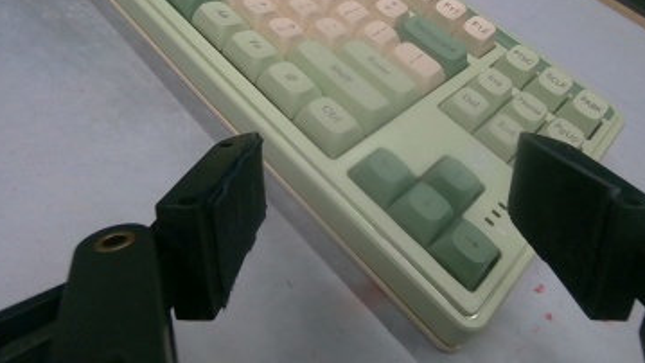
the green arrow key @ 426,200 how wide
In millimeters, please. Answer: About 17 mm
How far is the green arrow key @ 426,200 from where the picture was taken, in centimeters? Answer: About 13.3 cm
